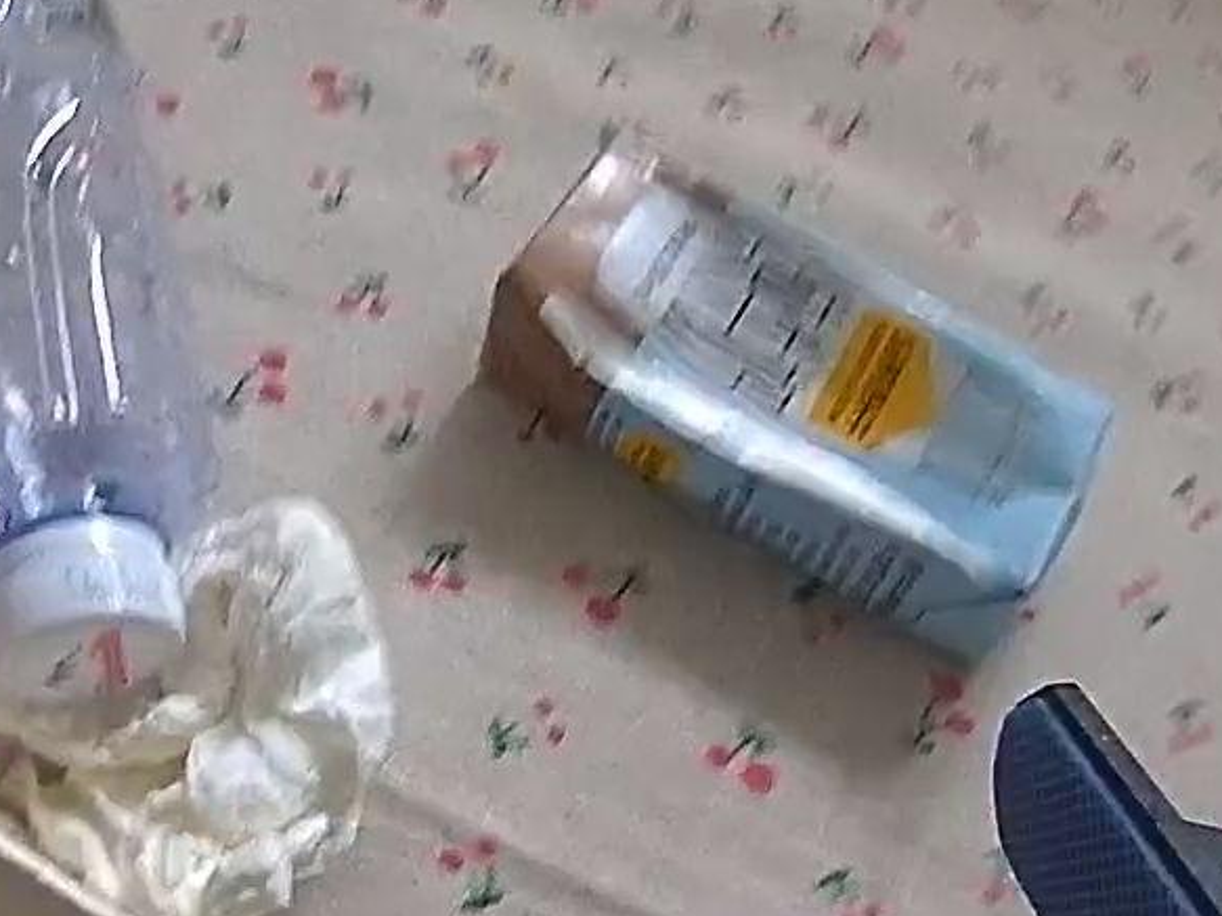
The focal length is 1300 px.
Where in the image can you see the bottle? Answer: column 40, row 258
